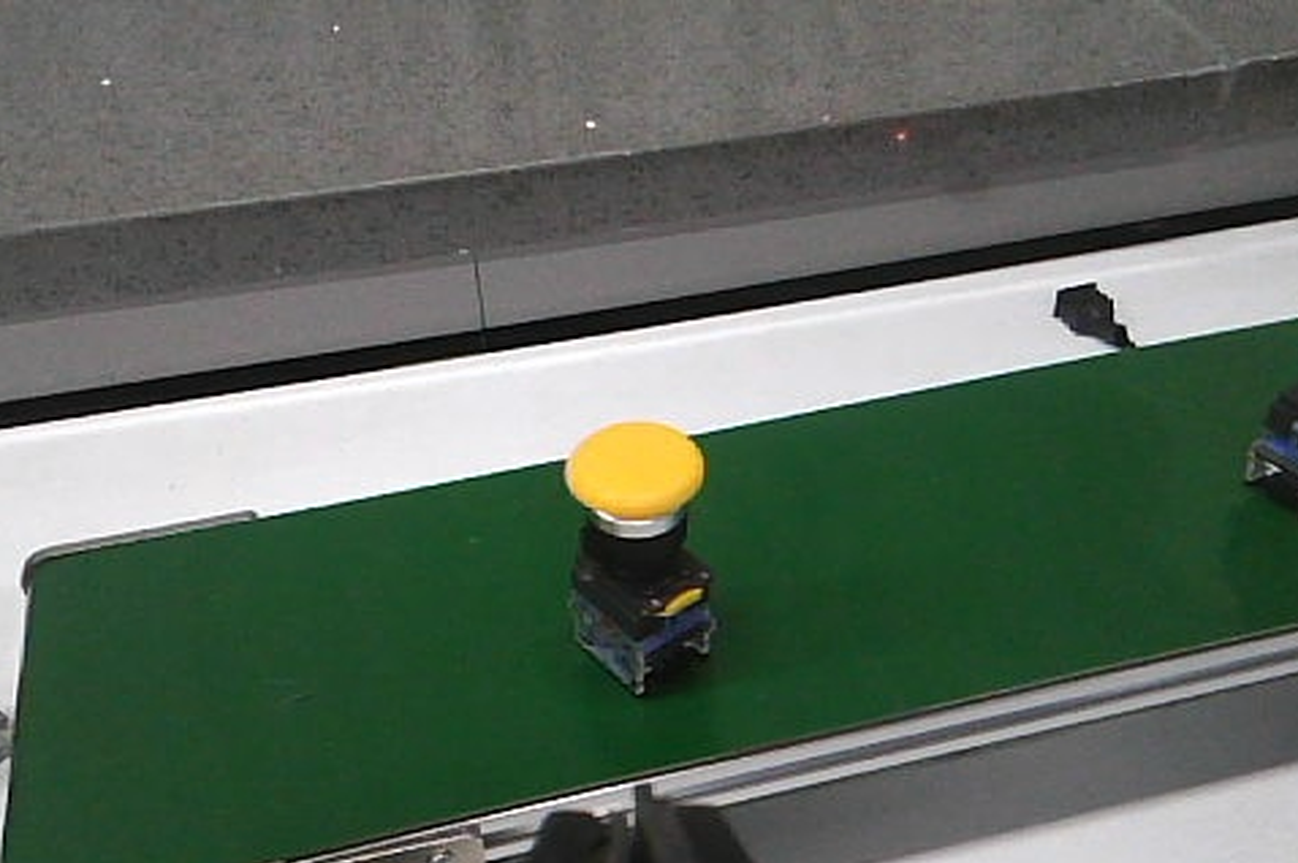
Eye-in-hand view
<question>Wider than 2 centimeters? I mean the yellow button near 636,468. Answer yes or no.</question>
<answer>yes</answer>
